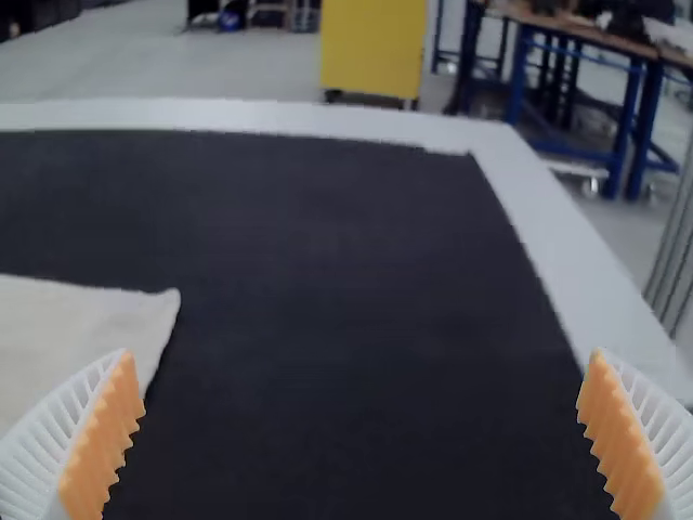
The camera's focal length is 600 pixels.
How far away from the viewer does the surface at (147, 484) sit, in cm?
approximately 31.0 centimetres
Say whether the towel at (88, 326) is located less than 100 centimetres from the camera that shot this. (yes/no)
yes
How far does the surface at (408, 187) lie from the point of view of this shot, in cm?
approximately 74.0 centimetres
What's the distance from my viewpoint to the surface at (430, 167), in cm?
approximately 81.7 centimetres
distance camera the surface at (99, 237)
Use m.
approximately 0.550 metres
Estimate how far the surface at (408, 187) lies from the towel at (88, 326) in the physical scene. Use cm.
approximately 44.5 centimetres
